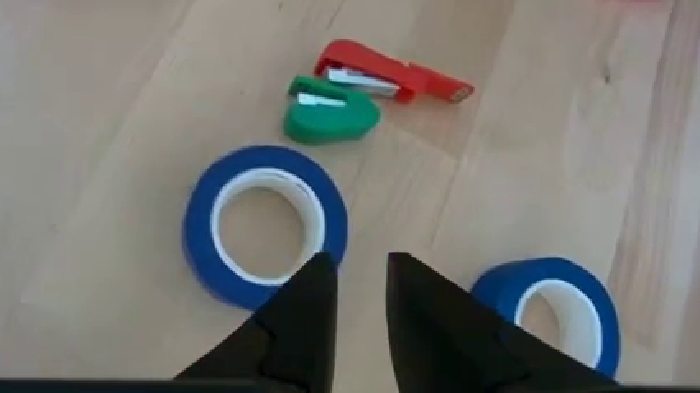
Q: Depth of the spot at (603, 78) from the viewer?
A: The camera is 30.5 cm from the spot at (603, 78).
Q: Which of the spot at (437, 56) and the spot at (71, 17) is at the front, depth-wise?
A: The spot at (71, 17) sits closer.
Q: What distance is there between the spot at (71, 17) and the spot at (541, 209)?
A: About 23.6 cm apart.
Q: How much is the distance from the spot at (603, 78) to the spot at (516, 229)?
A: About 10.9 cm apart.
